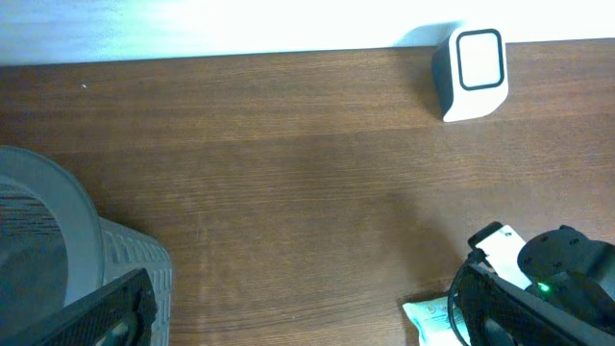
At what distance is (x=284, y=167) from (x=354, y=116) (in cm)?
14.0

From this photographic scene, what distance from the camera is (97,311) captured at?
7.2 centimetres

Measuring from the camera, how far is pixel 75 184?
192 millimetres

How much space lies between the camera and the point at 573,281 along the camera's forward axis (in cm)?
24.4

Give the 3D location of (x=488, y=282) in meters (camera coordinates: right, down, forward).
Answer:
(0.047, 0.028, 0.082)

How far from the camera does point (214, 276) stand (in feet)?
1.432

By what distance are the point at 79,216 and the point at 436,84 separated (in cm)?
51.4

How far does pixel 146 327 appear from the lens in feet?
0.311

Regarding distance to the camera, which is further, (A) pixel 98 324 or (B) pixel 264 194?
(B) pixel 264 194

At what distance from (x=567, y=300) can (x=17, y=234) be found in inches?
24.25

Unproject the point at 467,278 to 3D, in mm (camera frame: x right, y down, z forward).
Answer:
(46, 30, 90)

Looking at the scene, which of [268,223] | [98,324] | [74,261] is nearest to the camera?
[98,324]

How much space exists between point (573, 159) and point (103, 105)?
76.6 centimetres

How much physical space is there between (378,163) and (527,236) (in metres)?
0.258

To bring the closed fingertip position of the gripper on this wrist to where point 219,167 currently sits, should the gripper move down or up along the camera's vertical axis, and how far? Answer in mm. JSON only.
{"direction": "up", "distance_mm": 43}

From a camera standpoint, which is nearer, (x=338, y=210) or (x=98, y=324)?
(x=98, y=324)

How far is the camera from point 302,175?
0.477 metres

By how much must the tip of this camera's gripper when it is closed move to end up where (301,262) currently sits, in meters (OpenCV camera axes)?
(-0.011, 0.094, 0.354)

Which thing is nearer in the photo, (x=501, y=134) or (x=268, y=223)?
(x=268, y=223)

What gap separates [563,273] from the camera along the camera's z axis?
0.827ft

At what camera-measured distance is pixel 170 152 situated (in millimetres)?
471

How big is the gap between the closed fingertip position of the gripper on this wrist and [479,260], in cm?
34.3

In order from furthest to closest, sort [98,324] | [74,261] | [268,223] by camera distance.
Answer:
[268,223] → [74,261] → [98,324]

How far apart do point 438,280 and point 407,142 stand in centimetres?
21.3

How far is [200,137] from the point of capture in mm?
479

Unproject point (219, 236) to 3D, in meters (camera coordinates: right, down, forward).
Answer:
(-0.129, 0.090, 0.449)

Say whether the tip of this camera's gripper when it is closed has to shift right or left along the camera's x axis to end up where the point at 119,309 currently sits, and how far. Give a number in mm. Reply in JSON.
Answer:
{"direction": "left", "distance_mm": 48}
